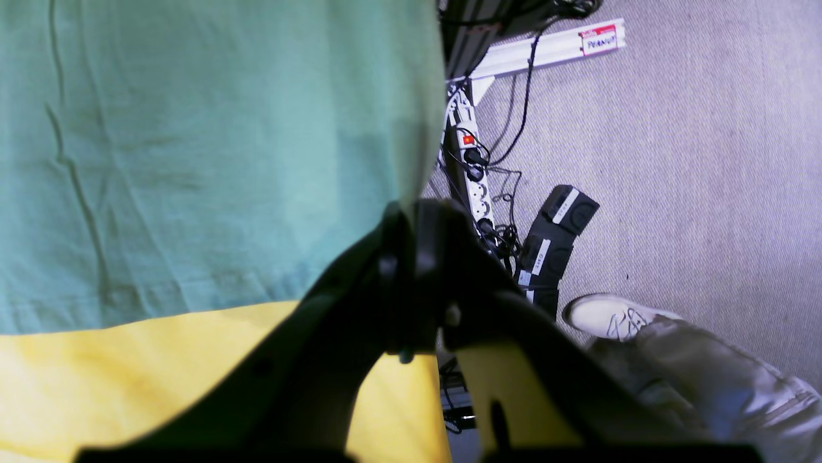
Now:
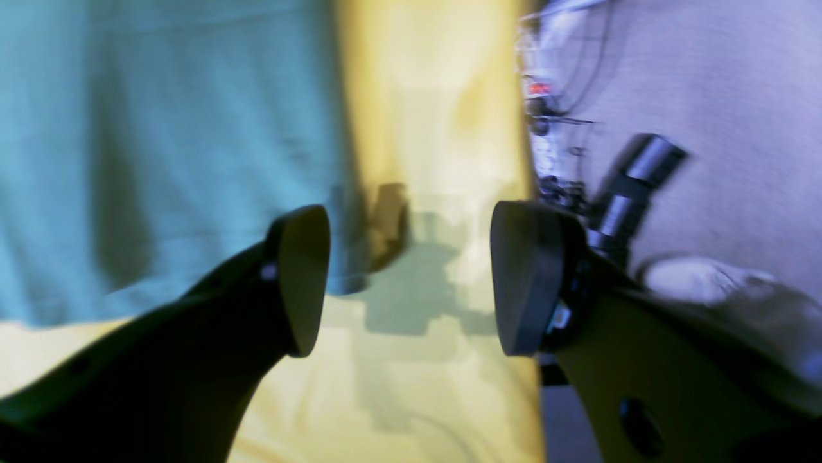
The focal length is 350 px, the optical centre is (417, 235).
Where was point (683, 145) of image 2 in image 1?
[595, 197]
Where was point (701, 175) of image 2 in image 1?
[611, 224]
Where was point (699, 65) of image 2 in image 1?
[604, 130]
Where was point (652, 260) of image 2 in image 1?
[576, 299]
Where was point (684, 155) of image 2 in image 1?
[597, 206]
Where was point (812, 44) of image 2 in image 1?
[690, 118]
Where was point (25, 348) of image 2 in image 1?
out of view
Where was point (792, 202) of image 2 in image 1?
[686, 249]
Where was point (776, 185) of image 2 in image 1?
[672, 233]
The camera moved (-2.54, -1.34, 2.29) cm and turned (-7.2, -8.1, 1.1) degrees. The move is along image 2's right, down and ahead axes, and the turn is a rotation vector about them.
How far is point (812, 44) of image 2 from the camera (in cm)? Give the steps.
Same point in image 1: (690, 118)
Lens distortion: too large to triangulate
Depth: about 70.7 cm
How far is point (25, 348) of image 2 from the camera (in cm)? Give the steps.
Same point in image 1: out of view, so can't triangulate
Depth: about 22.0 cm
